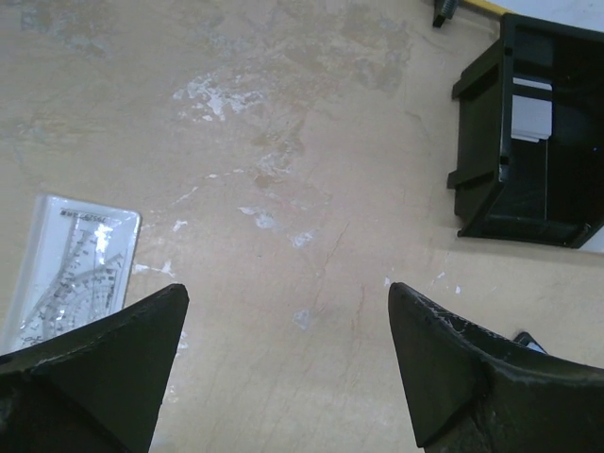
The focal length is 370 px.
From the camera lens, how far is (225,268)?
1.042ft

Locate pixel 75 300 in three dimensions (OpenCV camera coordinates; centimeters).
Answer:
(-18.8, 5.7, 29.4)

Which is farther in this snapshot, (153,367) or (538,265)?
(538,265)

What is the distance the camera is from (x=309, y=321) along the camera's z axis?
325mm

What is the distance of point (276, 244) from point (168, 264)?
0.307 feet

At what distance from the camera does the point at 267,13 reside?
0.34m

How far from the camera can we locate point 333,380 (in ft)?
1.06

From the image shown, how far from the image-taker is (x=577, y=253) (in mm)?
370

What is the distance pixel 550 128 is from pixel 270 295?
0.33 meters

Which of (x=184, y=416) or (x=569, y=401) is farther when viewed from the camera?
(x=184, y=416)

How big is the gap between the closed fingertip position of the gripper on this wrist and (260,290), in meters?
0.18

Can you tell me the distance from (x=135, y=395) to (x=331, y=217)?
0.827 ft

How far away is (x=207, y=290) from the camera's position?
0.31 meters

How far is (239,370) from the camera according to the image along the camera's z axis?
31.2 cm

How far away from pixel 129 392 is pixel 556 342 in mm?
399

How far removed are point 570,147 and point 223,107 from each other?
34.0 centimetres

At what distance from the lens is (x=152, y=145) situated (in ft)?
1.04

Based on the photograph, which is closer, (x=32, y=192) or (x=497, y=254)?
(x=32, y=192)

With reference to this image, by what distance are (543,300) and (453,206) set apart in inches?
5.17

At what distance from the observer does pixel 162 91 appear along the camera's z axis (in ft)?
1.06

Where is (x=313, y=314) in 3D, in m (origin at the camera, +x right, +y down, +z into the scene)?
(0.006, 0.075, 0.326)

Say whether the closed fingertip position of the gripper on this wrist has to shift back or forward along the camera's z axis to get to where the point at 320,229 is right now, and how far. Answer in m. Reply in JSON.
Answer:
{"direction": "forward", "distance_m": 0.185}

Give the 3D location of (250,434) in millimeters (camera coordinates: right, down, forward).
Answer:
(-48, 174, 309)

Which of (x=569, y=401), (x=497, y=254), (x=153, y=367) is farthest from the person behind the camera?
(x=497, y=254)

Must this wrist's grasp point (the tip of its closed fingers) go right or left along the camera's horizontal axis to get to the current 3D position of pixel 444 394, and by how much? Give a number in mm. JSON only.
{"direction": "right", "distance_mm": 42}

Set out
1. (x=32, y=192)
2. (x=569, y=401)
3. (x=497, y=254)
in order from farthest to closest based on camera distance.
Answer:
(x=497, y=254) → (x=32, y=192) → (x=569, y=401)

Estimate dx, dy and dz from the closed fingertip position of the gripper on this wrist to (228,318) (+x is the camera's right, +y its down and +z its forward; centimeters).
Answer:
(-5.9, 5.1, 16.6)
